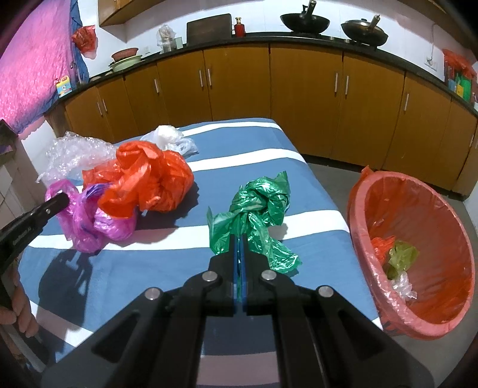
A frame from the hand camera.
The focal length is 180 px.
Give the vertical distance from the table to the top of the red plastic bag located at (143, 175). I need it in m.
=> 0.091 m
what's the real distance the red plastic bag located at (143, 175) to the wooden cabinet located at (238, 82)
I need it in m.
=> 0.973 m
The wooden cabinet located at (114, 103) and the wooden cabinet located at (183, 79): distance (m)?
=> 0.619 m
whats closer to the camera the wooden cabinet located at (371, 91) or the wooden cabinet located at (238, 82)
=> the wooden cabinet located at (371, 91)
